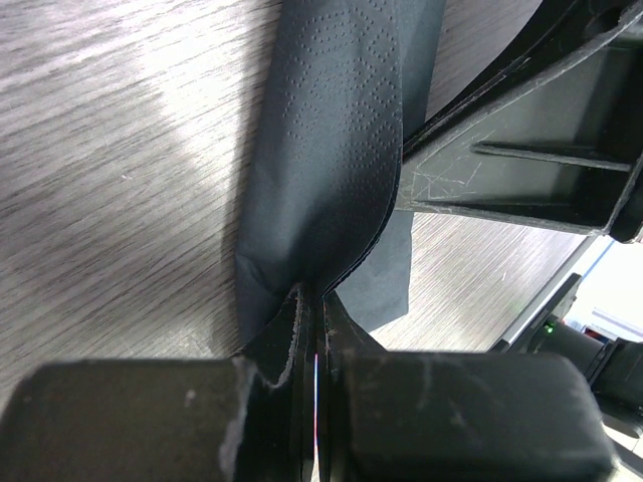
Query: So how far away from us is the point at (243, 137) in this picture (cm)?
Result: 11.2
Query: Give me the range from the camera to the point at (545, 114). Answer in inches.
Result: 4.9
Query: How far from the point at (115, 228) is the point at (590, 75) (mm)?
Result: 144
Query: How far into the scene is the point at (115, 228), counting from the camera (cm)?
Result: 9.8
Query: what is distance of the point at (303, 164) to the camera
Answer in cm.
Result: 11.5
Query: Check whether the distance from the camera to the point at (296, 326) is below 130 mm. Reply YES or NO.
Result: YES.
